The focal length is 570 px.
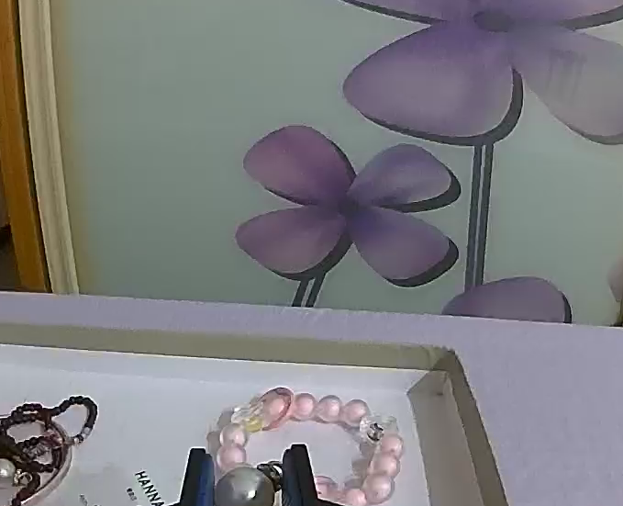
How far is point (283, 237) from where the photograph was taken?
0.72 metres

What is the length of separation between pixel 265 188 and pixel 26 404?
1.533ft

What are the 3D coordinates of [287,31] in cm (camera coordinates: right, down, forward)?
(-2.2, -25.5, 61.7)

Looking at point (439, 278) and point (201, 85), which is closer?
point (201, 85)

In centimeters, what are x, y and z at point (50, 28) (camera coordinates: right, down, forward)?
(-31.1, -28.8, 61.1)

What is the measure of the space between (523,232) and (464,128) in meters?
0.16

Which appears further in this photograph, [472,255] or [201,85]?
[472,255]

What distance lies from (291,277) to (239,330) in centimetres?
38.8

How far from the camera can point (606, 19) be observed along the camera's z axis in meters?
0.59

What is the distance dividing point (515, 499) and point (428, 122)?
19.83 inches

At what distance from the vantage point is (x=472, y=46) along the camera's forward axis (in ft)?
2.02

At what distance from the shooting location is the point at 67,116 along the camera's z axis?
658 millimetres

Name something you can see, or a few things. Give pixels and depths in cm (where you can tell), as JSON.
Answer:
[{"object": "shallow white tray", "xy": [471, 425], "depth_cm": 24.4}, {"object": "dark red bead necklace", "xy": [12, 462]}, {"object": "pink bead bracelet", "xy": [324, 425]}, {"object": "grey pearl", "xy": [248, 494], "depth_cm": 11.0}]

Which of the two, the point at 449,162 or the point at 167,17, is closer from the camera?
the point at 167,17

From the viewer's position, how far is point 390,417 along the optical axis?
26.5cm

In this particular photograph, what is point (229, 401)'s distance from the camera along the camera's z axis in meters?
0.28

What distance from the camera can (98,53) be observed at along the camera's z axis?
2.060ft

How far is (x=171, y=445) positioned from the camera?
0.25 m
